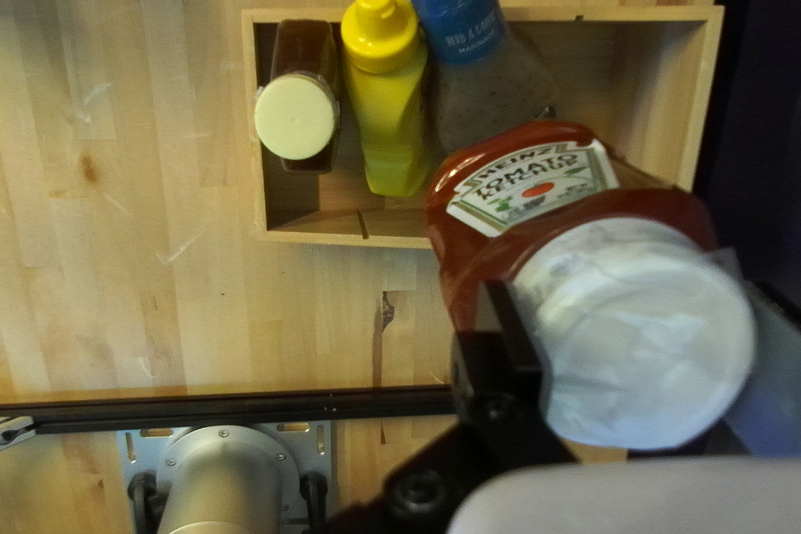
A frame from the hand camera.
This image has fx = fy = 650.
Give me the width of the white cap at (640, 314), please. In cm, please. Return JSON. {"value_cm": 4.3}
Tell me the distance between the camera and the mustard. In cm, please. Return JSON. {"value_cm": 32.1}
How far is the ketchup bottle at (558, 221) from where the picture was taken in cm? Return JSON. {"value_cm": 16.1}
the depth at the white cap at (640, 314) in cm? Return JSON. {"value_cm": 13.6}
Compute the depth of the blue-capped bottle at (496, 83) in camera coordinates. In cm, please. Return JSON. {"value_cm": 37.1}
